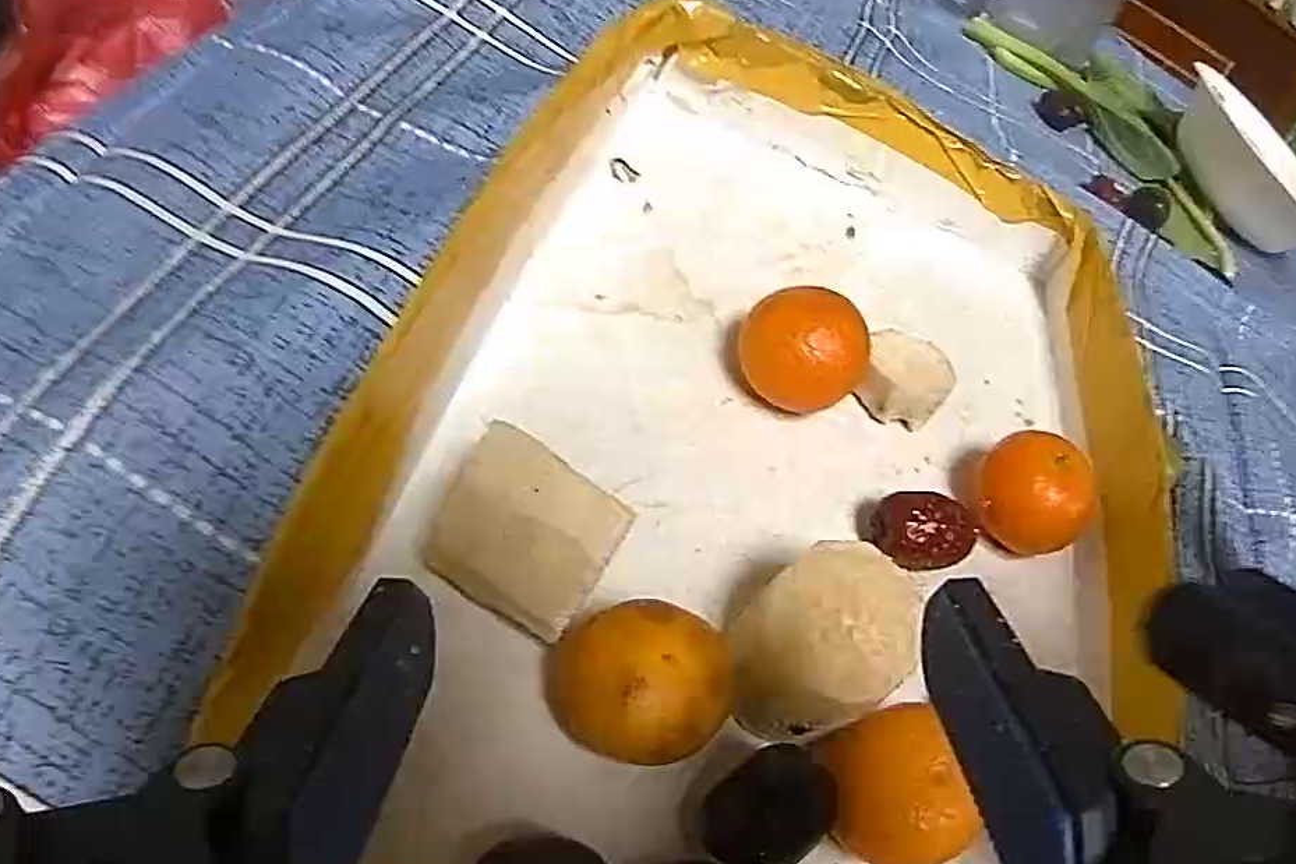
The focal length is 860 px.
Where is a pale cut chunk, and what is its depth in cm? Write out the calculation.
Location: (525, 535)
Opposite edges: (450, 487), (599, 576)
Size in the image = sqrt((599 - 450)^2 + (576 - 487)^2) = 174 px
Physical size: about 3.2 cm
Depth = focal length * physical size / size in the image = 860 * 3.2 / 174 = 15.8 cm
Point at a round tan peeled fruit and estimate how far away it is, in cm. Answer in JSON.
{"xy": [826, 635], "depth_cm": 16.0}
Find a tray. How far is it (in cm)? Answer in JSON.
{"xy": [702, 164], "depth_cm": 29.2}
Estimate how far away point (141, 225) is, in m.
0.188
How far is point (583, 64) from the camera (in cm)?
22.8
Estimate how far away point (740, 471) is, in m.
0.216
